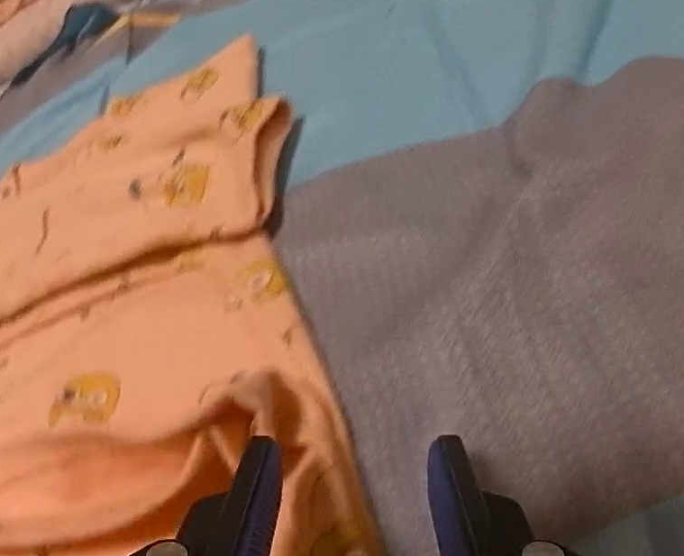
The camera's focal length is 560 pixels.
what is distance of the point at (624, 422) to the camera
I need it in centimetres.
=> 12.4 centimetres
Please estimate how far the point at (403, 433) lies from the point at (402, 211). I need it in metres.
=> 0.085 metres
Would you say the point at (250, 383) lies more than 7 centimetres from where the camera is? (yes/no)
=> yes
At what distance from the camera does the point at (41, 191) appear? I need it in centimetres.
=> 32.7 centimetres
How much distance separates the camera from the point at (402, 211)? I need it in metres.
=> 0.200 metres
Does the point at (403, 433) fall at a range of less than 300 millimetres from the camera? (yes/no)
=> yes
